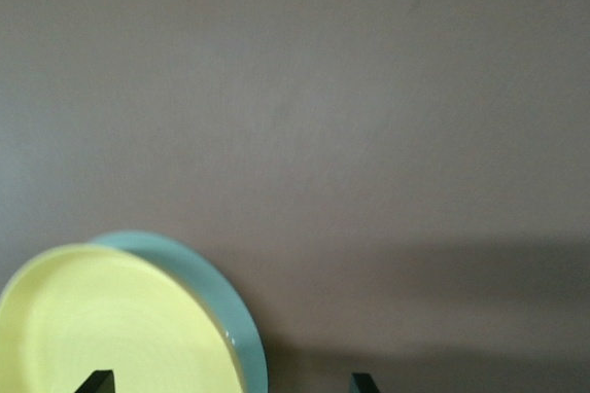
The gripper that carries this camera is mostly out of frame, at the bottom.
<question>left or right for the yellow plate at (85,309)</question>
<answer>Left</answer>
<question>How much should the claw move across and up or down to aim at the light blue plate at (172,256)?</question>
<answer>Left 4.6 cm, up 3.7 cm</answer>
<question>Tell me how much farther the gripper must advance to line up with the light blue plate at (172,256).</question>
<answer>9.5 cm</answer>
